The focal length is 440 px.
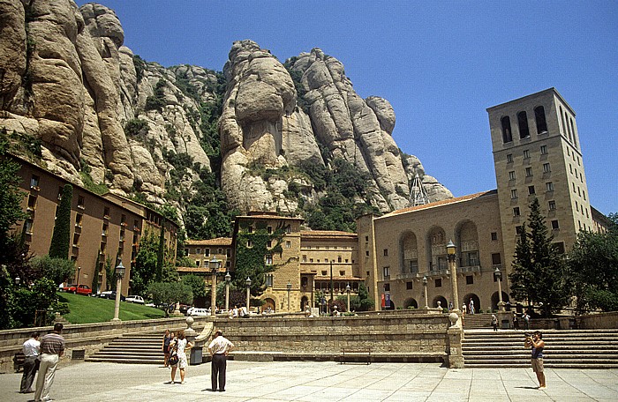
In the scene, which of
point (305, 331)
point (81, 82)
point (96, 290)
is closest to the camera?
point (305, 331)

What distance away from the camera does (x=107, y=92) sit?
233 feet

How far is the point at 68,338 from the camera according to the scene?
66.2 feet

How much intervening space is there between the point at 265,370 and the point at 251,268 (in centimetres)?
4574

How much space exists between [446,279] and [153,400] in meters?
57.0

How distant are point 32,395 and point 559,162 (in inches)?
2296

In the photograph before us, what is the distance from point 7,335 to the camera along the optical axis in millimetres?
16625

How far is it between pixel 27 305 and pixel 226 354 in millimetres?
15406

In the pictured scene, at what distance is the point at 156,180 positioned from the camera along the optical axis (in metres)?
76.6

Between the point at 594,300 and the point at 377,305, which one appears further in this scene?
the point at 377,305

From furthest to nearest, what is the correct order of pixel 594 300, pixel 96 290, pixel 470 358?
pixel 96 290 → pixel 594 300 → pixel 470 358

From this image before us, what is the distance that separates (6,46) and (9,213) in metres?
38.9

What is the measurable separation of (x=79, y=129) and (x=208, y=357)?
49.8 meters

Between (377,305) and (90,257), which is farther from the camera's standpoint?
(377,305)

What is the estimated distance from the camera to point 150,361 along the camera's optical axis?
65.1 ft

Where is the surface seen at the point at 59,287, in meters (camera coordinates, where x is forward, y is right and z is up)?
(35.59, -20.38, -7.11)

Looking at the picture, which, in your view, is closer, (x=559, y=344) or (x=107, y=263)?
(x=559, y=344)

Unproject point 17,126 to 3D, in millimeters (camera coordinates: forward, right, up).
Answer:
(50875, -34087, 8715)

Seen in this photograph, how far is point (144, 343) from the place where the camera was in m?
22.2

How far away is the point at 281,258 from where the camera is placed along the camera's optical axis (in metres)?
62.5

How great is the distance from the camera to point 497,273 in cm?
3272

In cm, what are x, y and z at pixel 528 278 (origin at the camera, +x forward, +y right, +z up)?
(3862, 1946, -685)

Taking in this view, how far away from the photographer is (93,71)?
6912cm
